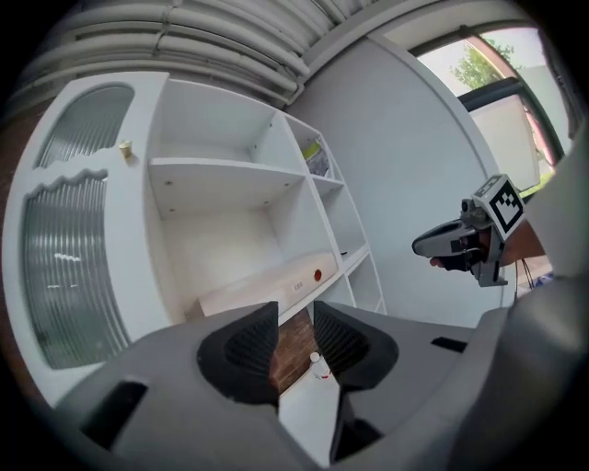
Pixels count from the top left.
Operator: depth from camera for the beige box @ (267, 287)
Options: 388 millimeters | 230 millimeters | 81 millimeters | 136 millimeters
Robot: 230 millimeters
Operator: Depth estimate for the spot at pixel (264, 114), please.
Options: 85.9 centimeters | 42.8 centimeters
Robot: 42.8 centimeters
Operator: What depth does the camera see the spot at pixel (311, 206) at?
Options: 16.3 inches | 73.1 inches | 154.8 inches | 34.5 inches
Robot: 16.3 inches
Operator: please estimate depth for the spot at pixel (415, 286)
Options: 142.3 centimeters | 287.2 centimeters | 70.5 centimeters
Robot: 70.5 centimeters
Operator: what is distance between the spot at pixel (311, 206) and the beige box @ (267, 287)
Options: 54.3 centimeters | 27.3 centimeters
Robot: 27.3 centimeters
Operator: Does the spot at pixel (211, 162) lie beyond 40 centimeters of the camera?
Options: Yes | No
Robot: No
